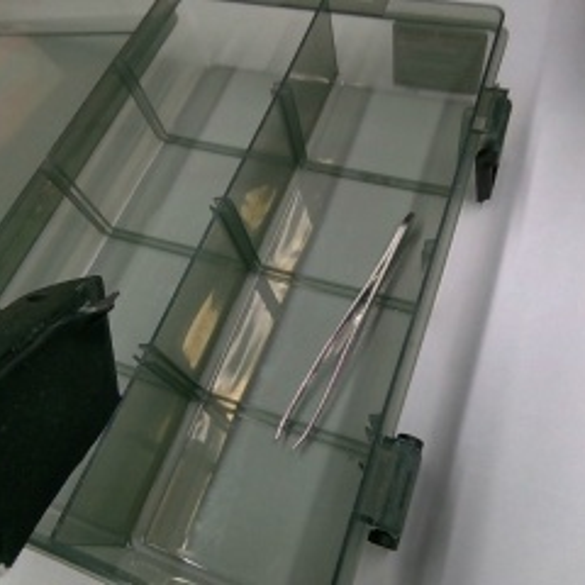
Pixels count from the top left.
**Question:** Which is the more distant of the tweezers at (335,349) and the latch at (396,457)?
**Answer:** The tweezers.

**Question:** What's your best estimate of how long the latch at (396,457) is?
**Answer:** 1.0in.

**Question:** What's the length of the vector from the tweezers at (335,349) to the latch at (396,457)?
**Answer:** 2.1in.

